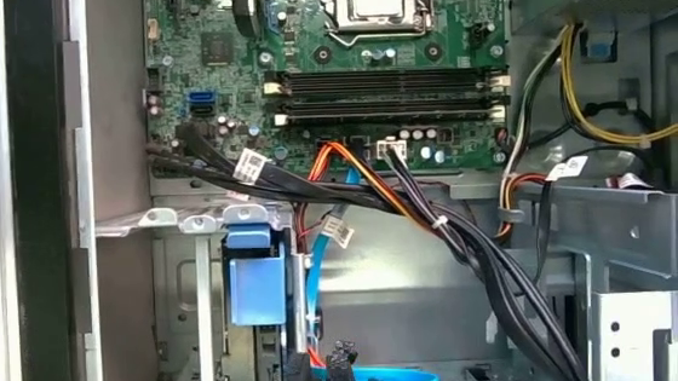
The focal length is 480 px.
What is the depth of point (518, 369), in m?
0.33
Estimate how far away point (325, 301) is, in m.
0.35
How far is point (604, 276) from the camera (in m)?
0.23
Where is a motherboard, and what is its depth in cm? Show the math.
Position in the image: (316, 16)
Endpoints: (147, 31), (505, 31)
Apparent size = 505 - 147 = 358 px
True size: about 24.4 cm
Depth = focal length * true size / apparent size = 480 * 24.4 / 358 = 32.7 cm
